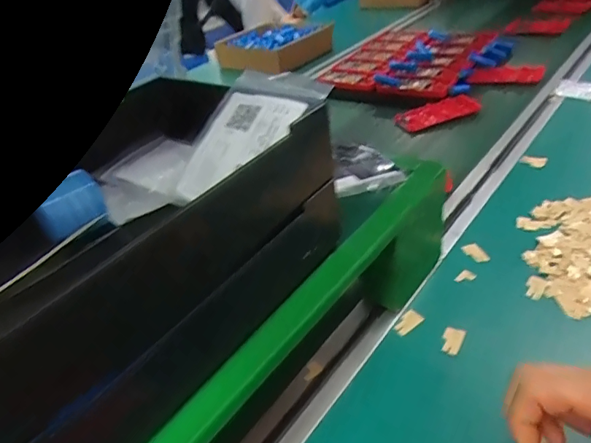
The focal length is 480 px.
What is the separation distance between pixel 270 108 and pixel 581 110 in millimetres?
574

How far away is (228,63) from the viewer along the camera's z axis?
3.620 feet

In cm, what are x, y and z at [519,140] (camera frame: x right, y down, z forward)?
(30.0, -10.9, 64.2)

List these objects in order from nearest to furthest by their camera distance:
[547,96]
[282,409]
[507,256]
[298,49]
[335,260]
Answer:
[335,260]
[282,409]
[507,256]
[547,96]
[298,49]

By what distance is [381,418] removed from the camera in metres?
0.418

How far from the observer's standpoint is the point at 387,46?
1.016 metres

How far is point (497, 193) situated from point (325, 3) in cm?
140.2

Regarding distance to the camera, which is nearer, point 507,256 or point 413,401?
point 413,401

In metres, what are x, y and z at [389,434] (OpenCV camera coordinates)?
(0.082, 0.184, 0.415)

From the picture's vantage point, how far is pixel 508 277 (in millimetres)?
453

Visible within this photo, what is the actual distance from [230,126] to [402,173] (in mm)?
176

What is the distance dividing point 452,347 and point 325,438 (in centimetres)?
14.0

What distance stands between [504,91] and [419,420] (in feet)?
2.049

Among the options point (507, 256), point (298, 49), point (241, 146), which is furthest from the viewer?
point (298, 49)

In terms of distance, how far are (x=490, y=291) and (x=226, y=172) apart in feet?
0.932

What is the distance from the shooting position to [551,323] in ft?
1.328

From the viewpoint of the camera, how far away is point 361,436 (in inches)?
16.59

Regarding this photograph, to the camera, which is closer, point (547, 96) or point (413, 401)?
point (413, 401)

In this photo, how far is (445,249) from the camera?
1.560 feet

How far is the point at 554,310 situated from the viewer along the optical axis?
414 millimetres

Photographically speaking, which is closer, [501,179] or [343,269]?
[343,269]

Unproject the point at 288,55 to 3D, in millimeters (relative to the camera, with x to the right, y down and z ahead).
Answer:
(-15, -354, 1023)

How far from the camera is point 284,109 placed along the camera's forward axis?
11.45 inches
